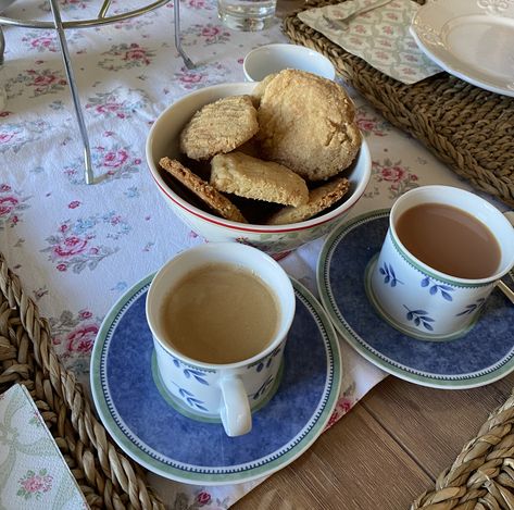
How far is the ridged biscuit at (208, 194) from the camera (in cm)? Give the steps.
Opposite edges: (163, 157), (243, 223)
Actual span ≈ 9.0 cm
Apparent span = √((243 − 163)² + (223 − 157)²) = 104 px
Focal length ≈ 540 px
Depth = focal length × actual span ÷ apparent span = 540 × 9.0 ÷ 104 = 46.7 cm
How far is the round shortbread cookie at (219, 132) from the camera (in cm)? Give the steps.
Opposite edges: (180, 145), (257, 112)
Actual span ≈ 7.9 cm
Apparent span = √((257 − 180)² + (145 − 112)²) = 84 px
Depth = focal length × actual span ÷ apparent span = 540 × 7.9 ÷ 84 = 50.8 cm
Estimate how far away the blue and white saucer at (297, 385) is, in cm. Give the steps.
Opposite edges: (89, 378), (342, 378)
Actual span ≈ 20.3 cm
Apparent span = 342 − 89 = 253 px
Depth = focal length × actual span ÷ apparent span = 540 × 20.3 ÷ 253 = 43.3 cm
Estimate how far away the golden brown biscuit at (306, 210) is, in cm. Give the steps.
Opposite edges: (268, 225), (348, 180)
Actual span ≈ 8.2 cm
Apparent span = √((348 − 268)² + (225 − 180)²) = 92 px
Depth = focal length × actual span ÷ apparent span = 540 × 8.2 ÷ 92 = 48.1 cm
